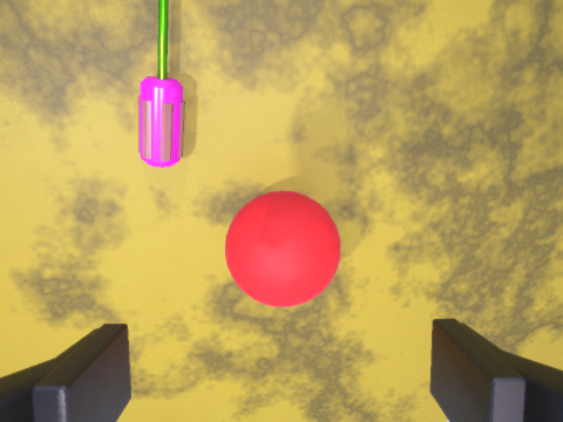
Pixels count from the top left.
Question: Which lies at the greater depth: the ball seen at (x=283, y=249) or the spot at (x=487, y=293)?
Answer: The spot at (x=487, y=293)

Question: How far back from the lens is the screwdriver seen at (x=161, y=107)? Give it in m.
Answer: 0.208 metres

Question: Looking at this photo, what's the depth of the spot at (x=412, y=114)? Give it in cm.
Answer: 25.1 centimetres

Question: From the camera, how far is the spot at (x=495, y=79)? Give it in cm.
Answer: 24.8 centimetres

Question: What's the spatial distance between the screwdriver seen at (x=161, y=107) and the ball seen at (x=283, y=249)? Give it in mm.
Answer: 93 millimetres

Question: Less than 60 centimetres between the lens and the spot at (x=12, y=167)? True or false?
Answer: True

